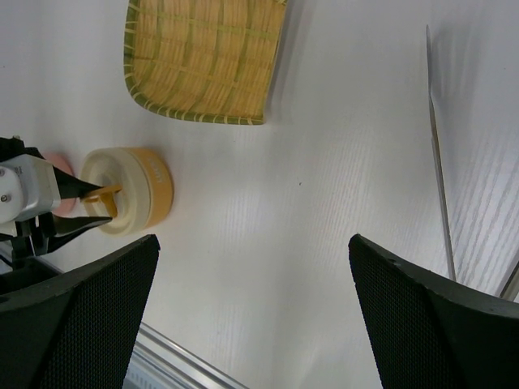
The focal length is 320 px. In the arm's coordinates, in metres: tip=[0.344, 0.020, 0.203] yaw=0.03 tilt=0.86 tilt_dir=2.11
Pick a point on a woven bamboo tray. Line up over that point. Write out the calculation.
Woven bamboo tray: pixel (200, 56)
Where the gripper would land: (348, 192)
Offset right in the image ≈ -0.173 m
Offset up in the image ≈ 0.148 m
Image right, in the arm's axes = (cos(yaw), sin(yaw)) = (cos(0.03), sin(0.03)) = (1.000, 0.030)
Image up, in the arm's axes = (-sin(yaw), cos(yaw)) = (-0.030, 1.000)
Move = offset right × image right + offset up × image up = -0.173 × (1.000, 0.030) + 0.148 × (-0.030, 1.000) = (-0.177, 0.143) m
Goal = tip + move = (0.344, 0.020) + (-0.177, 0.143) = (0.167, 0.163) m
Length of the move = √((-0.177)² + 0.143²) = 0.228 m
Lined up before moving (within 0.02 m)? 0.228 ≥ 0.02, so no
